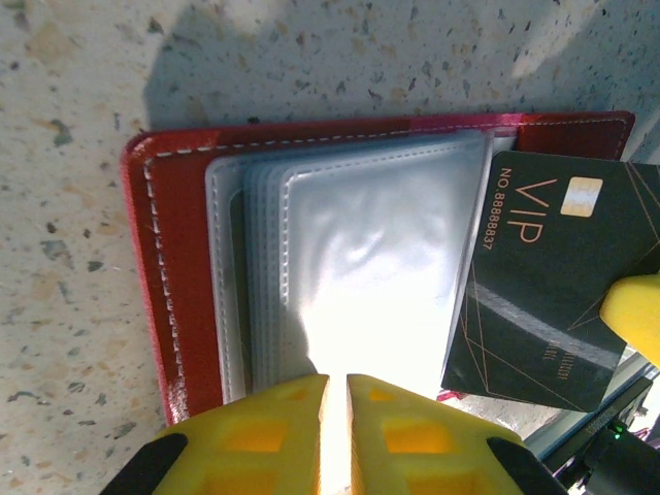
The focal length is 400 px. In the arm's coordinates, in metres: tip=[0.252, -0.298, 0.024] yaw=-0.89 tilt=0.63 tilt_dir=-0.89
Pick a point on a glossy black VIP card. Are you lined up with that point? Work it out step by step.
Glossy black VIP card: at (547, 278)
Where the gripper would land if lowered vertically: (303, 359)
Error right in the image ≈ 0.065 m
Error up in the image ≈ 0.014 m
Image right, in the arm's axes = (cos(yaw), sin(yaw)) = (cos(-0.89), sin(-0.89)) = (0.629, -0.777)
Image up, in the arm's axes = (-sin(yaw), cos(yaw)) = (0.777, 0.629)
Move = error right × image right + error up × image up = 0.065 × (0.629, -0.777) + 0.014 × (0.777, 0.629) = (0.052, -0.042) m
Goal = tip + move = (0.252, -0.298) + (0.052, -0.042) = (0.304, -0.340) m
Length of the move = √(0.052² + (-0.042)²) = 0.067 m
Lined up (within 0.02 m)? 0.067 ≥ 0.02, so no
